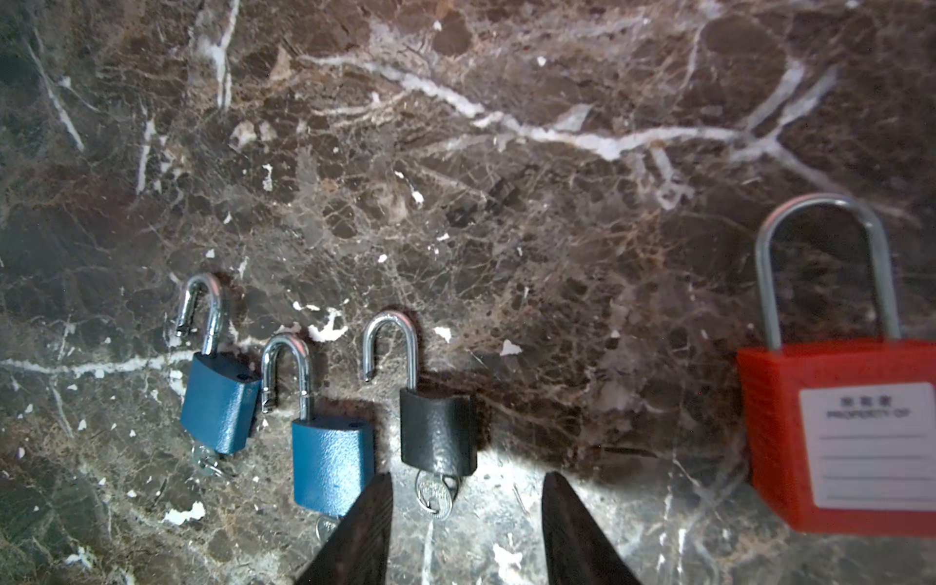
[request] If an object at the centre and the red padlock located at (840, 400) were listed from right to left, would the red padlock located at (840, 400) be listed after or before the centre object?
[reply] before
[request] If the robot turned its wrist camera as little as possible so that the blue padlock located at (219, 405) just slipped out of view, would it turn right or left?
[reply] right
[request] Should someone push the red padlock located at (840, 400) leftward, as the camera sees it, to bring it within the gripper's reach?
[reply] yes
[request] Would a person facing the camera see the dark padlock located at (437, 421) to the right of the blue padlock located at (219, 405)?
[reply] no
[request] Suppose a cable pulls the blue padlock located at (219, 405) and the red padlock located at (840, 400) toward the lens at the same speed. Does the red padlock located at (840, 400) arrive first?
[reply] yes
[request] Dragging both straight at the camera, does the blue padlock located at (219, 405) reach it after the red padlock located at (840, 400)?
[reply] yes
